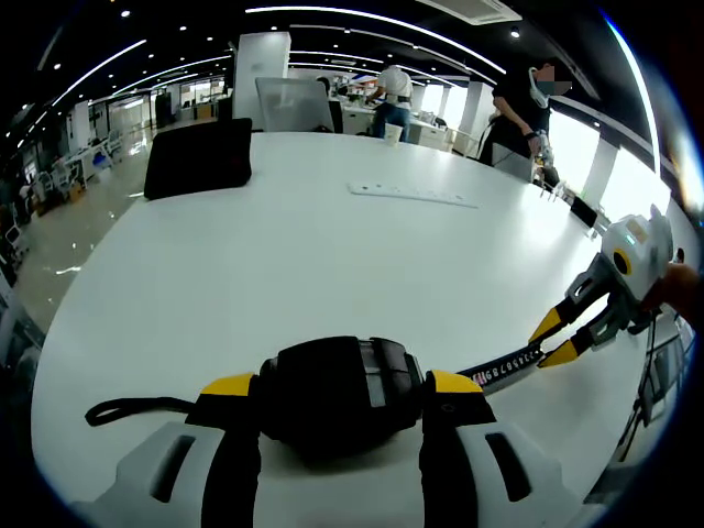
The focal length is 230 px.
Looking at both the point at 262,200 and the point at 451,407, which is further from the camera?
the point at 262,200

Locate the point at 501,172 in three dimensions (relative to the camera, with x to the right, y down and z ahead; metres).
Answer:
(0.877, -0.539, 1.023)

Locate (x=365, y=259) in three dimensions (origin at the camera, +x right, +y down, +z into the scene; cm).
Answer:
(2.3, -0.9, 27.6)

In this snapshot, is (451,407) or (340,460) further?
(340,460)

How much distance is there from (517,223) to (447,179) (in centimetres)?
24.0

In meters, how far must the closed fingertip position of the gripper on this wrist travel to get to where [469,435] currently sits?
0.07

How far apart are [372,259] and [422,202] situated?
22.7cm

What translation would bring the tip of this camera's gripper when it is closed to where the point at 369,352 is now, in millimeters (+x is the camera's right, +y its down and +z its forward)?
(6, -24, -26)

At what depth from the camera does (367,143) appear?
79.5cm

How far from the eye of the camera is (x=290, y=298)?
0.713 feet

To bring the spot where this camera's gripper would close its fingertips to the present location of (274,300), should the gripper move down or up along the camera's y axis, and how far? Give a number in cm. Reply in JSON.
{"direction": "up", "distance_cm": 2.6}

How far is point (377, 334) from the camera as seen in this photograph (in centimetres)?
20.0

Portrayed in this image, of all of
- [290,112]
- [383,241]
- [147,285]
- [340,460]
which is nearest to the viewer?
[340,460]

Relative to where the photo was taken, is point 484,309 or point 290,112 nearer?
point 484,309

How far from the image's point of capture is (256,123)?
3101 millimetres

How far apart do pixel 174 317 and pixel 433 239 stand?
35.0cm

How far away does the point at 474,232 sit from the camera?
0.38 m

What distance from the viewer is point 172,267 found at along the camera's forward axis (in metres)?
0.22

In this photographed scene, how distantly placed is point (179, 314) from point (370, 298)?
0.636 ft

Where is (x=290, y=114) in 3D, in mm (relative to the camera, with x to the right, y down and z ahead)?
(-261, -710, 893)

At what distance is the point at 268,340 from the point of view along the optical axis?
180 millimetres

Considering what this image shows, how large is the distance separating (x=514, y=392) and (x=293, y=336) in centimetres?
22.2

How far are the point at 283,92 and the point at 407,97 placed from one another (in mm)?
1857

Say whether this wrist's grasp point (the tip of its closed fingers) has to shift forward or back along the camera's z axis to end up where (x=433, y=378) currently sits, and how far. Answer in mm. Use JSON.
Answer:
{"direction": "back", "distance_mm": 25}

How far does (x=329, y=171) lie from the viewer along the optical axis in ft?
1.61

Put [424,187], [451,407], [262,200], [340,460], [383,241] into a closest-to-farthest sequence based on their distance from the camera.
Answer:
[451,407]
[340,460]
[383,241]
[262,200]
[424,187]

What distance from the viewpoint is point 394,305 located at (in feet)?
0.75
